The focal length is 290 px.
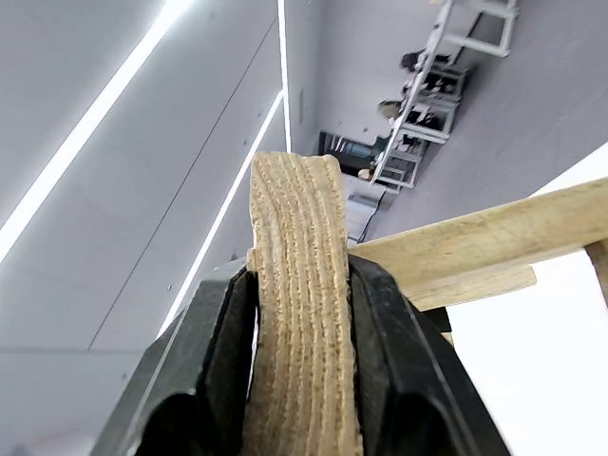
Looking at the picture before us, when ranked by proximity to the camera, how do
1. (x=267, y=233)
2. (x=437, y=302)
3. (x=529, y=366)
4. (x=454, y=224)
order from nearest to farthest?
(x=267, y=233) < (x=454, y=224) < (x=437, y=302) < (x=529, y=366)

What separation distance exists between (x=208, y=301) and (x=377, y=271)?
44 millimetres

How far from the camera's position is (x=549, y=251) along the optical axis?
4.01 inches

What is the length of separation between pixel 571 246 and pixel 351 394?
0.326 ft

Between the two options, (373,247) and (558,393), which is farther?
(558,393)

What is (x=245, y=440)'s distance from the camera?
6.6 centimetres

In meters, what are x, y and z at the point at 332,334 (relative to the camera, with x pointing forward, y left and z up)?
(0.072, -0.008, -0.022)

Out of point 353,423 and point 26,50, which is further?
point 26,50

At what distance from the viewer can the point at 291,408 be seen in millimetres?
68

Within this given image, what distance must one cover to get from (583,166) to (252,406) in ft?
1.613

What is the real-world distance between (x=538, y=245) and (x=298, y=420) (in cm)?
10.0

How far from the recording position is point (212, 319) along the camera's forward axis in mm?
62

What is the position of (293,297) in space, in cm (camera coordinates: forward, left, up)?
(7.8, 0.2, -1.4)

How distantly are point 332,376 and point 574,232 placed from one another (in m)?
0.102

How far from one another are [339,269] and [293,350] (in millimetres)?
25

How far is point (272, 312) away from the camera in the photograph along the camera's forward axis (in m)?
0.078

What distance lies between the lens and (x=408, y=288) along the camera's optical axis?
10.2 centimetres

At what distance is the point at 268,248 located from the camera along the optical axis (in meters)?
0.085

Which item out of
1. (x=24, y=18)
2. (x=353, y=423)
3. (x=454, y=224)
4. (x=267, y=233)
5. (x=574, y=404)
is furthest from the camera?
(x=24, y=18)

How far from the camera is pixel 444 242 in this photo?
105 millimetres

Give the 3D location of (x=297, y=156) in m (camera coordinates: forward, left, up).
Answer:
(0.098, 0.001, 0.030)

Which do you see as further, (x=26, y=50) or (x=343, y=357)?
(x=26, y=50)

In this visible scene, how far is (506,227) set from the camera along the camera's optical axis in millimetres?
103
